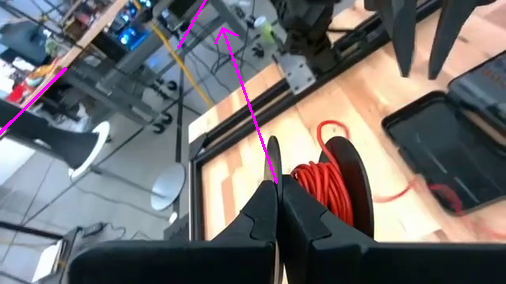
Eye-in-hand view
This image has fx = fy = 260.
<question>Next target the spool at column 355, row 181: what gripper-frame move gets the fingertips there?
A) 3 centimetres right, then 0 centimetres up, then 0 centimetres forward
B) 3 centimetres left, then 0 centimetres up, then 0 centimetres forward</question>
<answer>A</answer>
